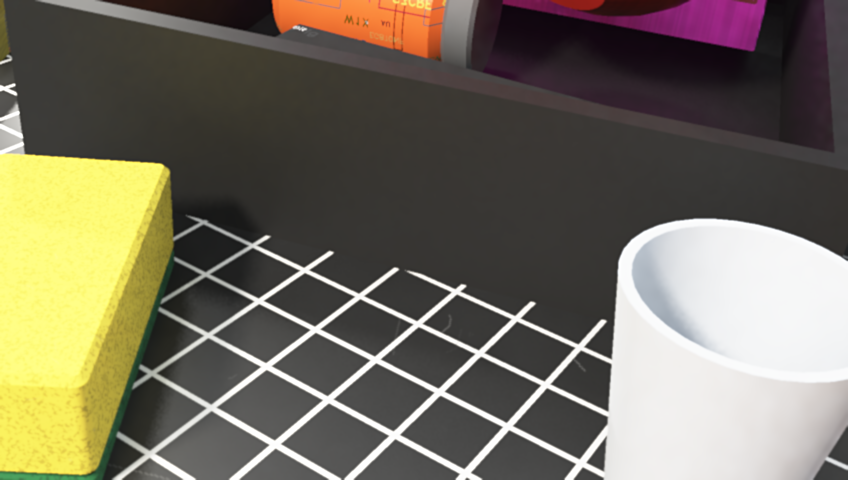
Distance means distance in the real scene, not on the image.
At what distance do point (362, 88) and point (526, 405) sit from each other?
117 mm

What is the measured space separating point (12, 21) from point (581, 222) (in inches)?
8.56

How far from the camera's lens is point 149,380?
312mm

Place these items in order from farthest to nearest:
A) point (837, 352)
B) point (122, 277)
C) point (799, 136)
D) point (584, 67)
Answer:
point (584, 67)
point (799, 136)
point (122, 277)
point (837, 352)

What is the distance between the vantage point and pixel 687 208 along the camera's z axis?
1.078 ft

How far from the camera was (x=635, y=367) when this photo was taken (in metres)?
0.241

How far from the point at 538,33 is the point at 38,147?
11.61 inches

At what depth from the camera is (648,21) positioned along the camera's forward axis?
544mm

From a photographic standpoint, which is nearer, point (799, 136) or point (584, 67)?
point (799, 136)

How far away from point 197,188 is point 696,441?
0.722ft

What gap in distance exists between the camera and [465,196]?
35.1cm

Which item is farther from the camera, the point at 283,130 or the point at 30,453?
the point at 283,130

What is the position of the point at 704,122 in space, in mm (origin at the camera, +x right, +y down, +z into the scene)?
(137, -57, 500)

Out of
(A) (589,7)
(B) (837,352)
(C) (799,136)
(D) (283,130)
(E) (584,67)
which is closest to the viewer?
(B) (837,352)

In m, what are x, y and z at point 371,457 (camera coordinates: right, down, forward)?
(-0.015, 0.062, 0.293)

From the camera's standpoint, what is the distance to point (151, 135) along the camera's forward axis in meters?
0.379

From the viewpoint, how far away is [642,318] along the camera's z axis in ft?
0.762

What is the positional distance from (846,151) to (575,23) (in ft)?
0.998

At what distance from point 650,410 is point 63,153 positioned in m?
0.258

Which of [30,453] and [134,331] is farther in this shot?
[134,331]

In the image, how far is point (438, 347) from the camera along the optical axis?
338 mm

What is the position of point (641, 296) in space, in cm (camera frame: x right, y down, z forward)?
(5.7, 1.5, 26.7)

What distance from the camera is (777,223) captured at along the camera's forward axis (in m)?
0.322
